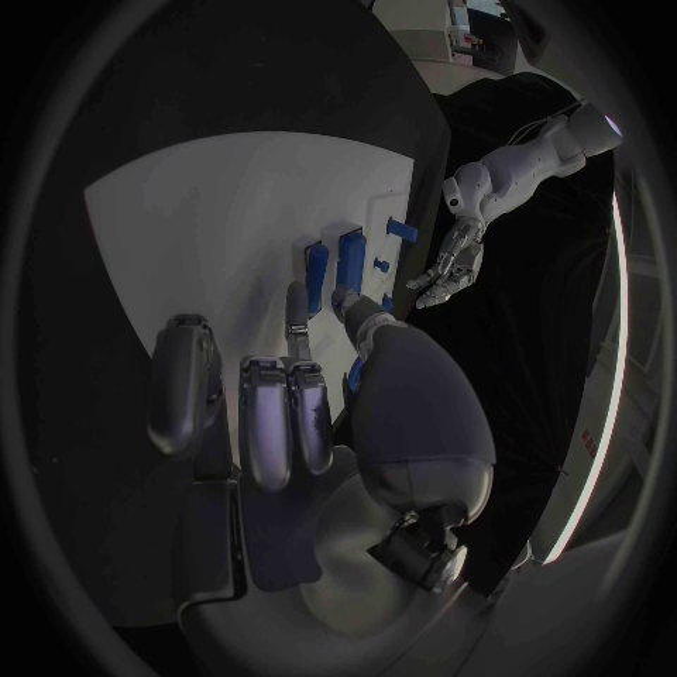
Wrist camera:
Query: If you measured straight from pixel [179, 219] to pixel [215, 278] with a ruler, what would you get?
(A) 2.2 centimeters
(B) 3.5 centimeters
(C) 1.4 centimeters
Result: B
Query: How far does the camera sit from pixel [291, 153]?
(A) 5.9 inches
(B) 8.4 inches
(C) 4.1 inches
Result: C
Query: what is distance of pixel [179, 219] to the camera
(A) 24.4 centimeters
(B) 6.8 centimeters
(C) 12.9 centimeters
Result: B
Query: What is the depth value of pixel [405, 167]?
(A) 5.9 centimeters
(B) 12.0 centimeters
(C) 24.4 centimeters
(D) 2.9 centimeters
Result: C
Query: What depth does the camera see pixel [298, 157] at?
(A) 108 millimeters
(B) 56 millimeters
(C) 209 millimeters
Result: A
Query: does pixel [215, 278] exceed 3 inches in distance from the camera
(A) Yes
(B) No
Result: A
